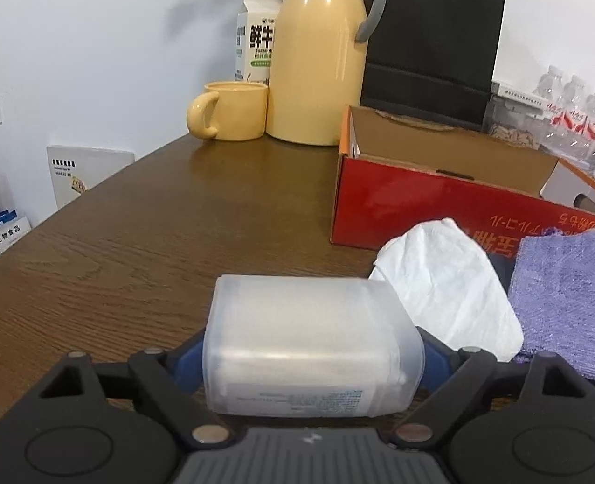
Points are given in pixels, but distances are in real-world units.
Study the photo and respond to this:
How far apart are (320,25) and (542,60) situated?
50.1 centimetres

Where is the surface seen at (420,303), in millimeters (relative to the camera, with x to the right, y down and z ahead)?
(58, 29, 155)

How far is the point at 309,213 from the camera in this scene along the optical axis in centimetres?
31.1

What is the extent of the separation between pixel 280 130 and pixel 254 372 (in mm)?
430

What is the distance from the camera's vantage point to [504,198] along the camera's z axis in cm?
22.0

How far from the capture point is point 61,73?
2.625 feet

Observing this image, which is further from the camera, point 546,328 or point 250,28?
point 250,28

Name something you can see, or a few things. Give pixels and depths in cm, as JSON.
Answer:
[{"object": "frosted translucent plastic box", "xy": [311, 346], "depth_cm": 11.8}]

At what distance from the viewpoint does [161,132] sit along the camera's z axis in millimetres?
828

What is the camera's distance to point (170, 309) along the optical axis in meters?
0.196

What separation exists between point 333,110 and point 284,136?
0.081m

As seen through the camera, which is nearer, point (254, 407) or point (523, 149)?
point (254, 407)

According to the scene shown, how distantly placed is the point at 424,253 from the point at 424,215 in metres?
0.077

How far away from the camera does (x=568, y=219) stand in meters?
0.218

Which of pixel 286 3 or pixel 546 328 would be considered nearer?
pixel 546 328

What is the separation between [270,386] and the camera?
0.111 meters

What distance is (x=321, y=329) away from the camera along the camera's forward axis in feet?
0.408

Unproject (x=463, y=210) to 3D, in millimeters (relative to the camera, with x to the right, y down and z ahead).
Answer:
(120, -23, 232)
